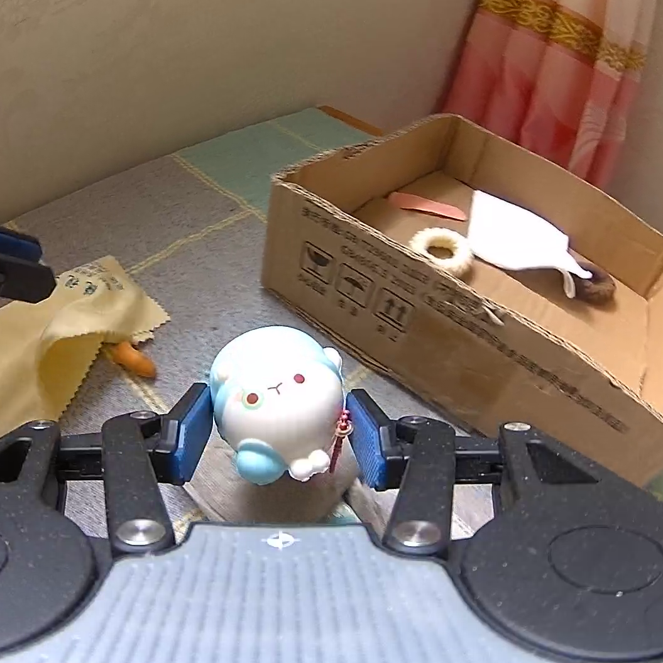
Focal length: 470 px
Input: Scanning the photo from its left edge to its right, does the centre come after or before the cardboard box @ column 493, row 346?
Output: before
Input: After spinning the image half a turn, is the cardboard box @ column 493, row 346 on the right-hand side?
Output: no
